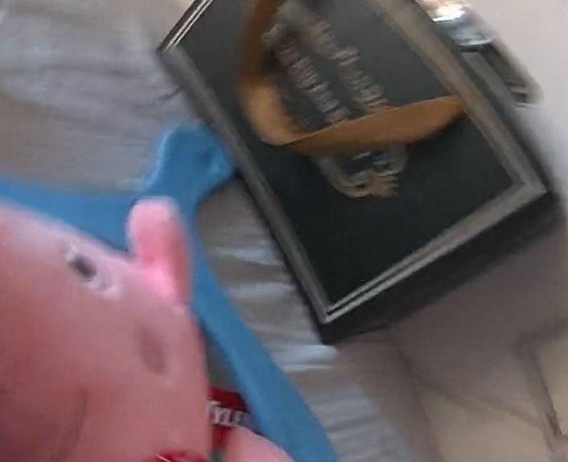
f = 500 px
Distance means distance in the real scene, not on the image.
Euclidean pixel x=443, y=212–pixel x=289, y=448: 153 mm
camera proximity pixel x=461, y=159 vs pixel x=315, y=59: pixel x=461, y=159
camera depth of pixel x=56, y=158: 240 mm
3D distance between pixel x=418, y=19 and pixel x=56, y=158: 222 mm
farther from viewpoint pixel x=358, y=285 vs pixel x=289, y=448: pixel x=358, y=285
depth reading for pixel x=443, y=212: 270 mm
pixel x=461, y=159 → pixel x=315, y=59 length: 113 mm
distance camera to pixel x=418, y=19: 274 mm
